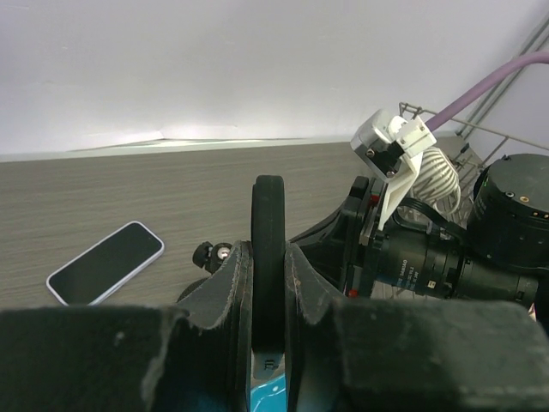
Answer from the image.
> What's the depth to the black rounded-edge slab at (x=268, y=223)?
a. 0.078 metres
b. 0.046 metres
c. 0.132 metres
c.
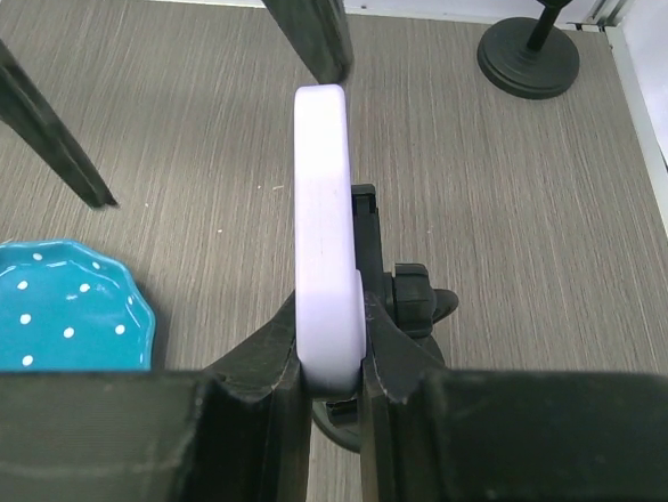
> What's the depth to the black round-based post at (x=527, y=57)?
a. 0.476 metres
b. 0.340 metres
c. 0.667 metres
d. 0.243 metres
a.
